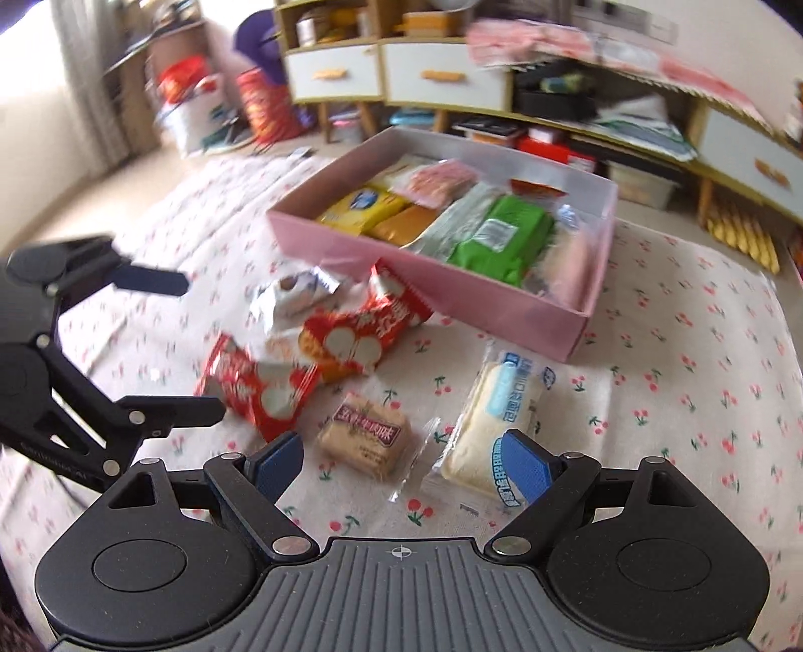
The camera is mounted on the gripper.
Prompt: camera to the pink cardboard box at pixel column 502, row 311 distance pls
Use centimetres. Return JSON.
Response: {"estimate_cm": 22.3}

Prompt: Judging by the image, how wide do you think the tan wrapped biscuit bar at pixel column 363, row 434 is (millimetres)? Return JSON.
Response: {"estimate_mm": 43}

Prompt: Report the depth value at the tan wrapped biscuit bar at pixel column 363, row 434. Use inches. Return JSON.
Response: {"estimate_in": 7.3}

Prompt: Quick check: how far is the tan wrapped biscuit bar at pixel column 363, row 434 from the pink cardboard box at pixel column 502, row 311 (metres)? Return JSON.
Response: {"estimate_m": 0.110}

